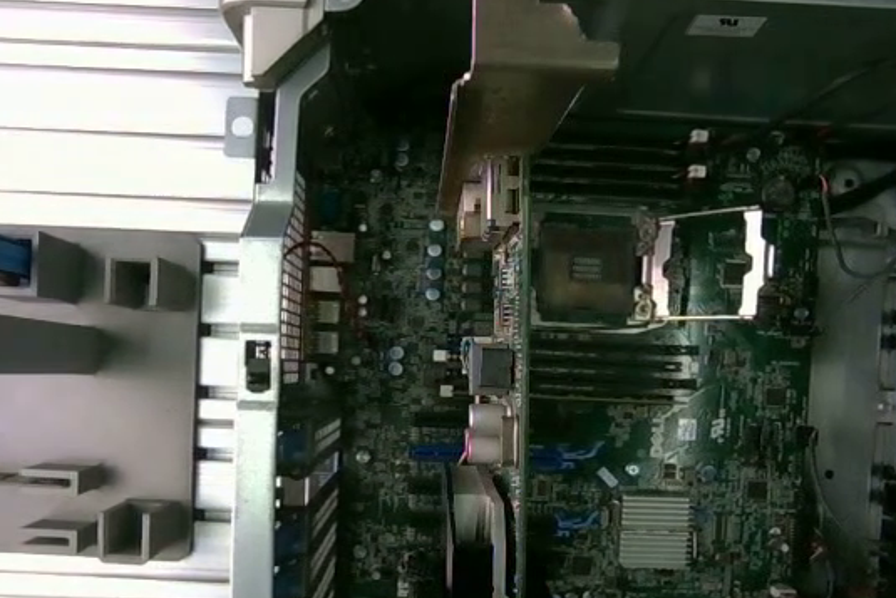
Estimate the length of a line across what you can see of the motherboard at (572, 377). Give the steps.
True span ≈ 29.1 cm
Edge pixels: (333, 374), (807, 380)
Span in the image = sqrt((807 - 333)^2 + (380 - 374)^2) = 474 px
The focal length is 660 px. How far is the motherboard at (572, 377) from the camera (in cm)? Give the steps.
Depth = focal length * true span / span in the image = 660 * 29.1 / 474 = 40.5 cm
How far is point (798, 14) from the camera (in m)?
0.27
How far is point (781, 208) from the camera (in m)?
0.40
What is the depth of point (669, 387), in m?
0.40
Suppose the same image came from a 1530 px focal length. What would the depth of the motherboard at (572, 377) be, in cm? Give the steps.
Depth = focal length * true span / span in the image = 1530 * 29.1 / 474 = 93.9 cm
